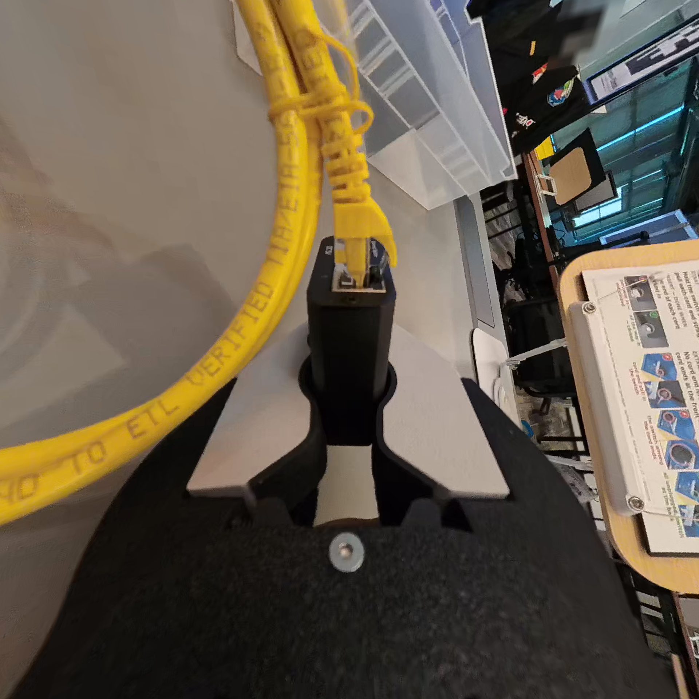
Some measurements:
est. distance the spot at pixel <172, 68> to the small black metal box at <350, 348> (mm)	190
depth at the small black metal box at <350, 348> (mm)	71
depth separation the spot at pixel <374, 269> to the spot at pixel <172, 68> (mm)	83
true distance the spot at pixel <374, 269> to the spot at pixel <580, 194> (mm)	2855
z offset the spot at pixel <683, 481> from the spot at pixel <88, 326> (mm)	168
